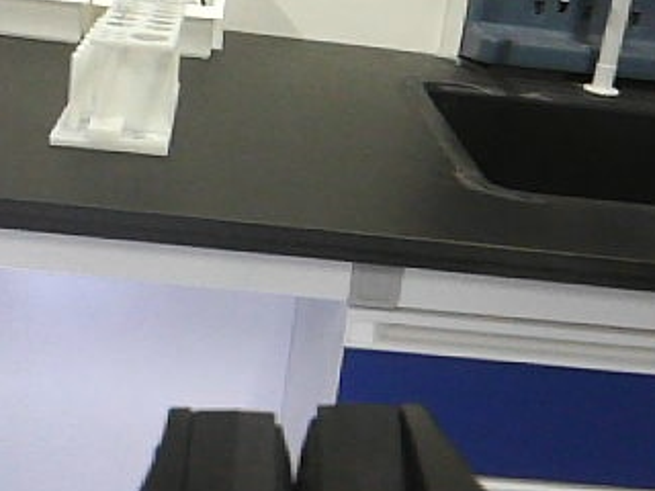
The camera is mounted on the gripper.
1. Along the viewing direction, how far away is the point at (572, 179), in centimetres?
It's about 128 centimetres away.
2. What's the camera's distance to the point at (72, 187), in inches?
That's 29 inches.
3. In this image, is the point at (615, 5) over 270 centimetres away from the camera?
No.
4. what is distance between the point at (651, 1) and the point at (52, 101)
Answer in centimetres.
It's about 86 centimetres.
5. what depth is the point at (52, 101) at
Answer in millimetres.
The depth is 952 millimetres.
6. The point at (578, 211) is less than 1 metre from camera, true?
Yes.
